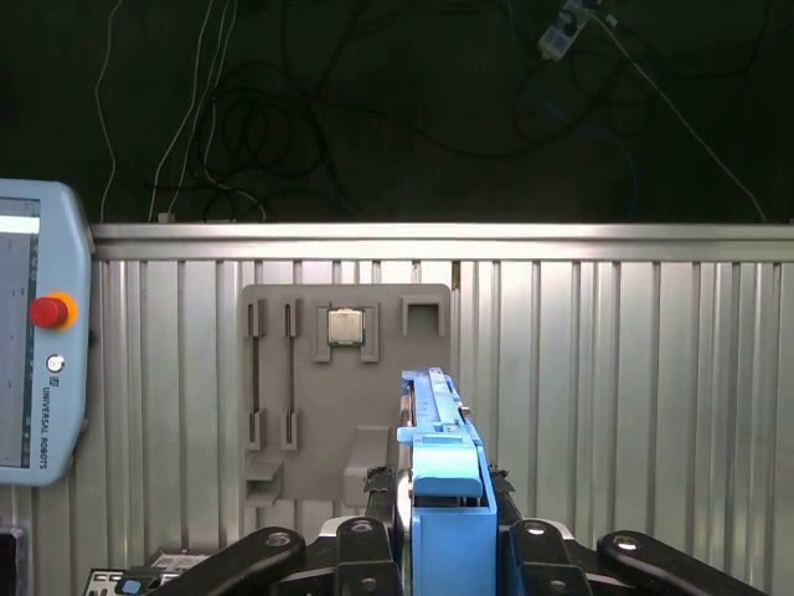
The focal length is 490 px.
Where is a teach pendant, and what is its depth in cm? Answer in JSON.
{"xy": [37, 347], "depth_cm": 46.6}
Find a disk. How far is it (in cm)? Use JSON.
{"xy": [438, 430], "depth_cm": 15.4}
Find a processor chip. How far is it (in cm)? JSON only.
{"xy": [347, 327], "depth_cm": 47.4}
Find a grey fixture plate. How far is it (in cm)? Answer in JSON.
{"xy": [347, 384], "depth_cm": 48.8}
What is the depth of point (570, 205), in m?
1.301
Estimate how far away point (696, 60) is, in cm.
127.6
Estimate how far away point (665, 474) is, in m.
0.490
